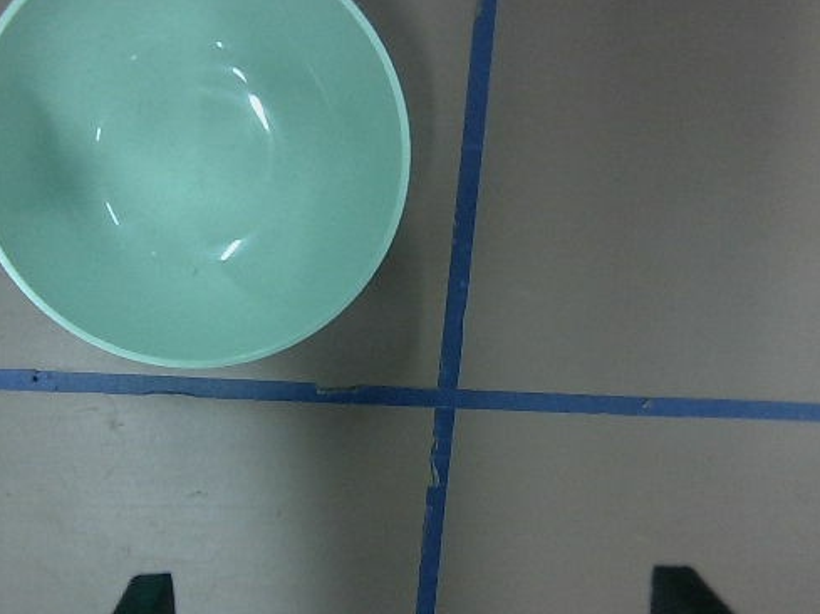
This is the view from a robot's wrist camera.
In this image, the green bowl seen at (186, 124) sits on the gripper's left.
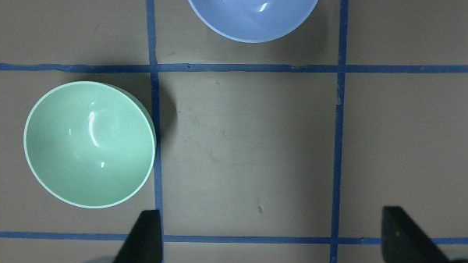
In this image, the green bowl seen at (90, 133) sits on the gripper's left.
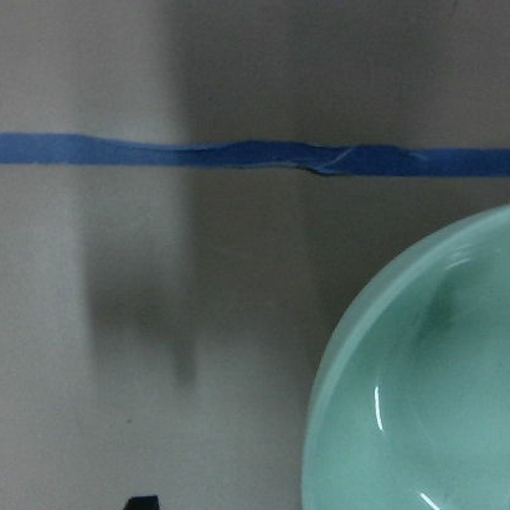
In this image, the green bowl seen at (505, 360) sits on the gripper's right.
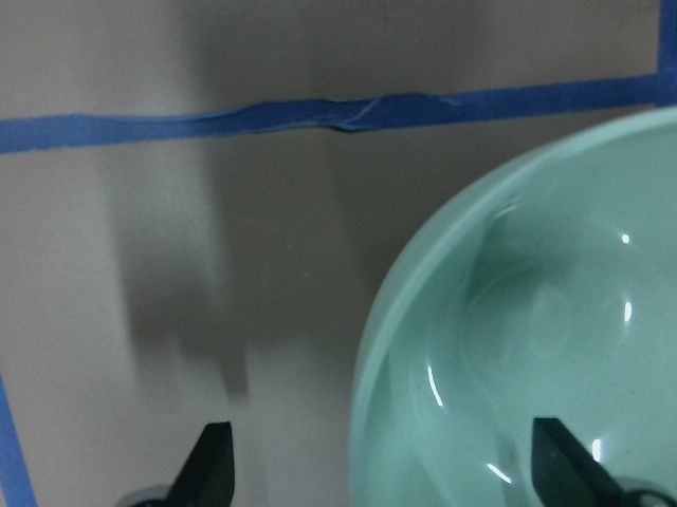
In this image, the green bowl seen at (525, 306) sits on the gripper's right.
